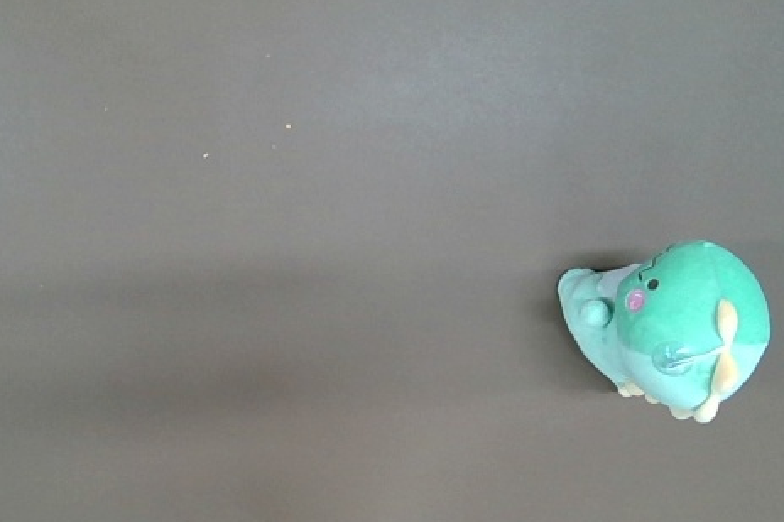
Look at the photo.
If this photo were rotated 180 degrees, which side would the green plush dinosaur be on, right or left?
left
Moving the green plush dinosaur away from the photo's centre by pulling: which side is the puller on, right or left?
right
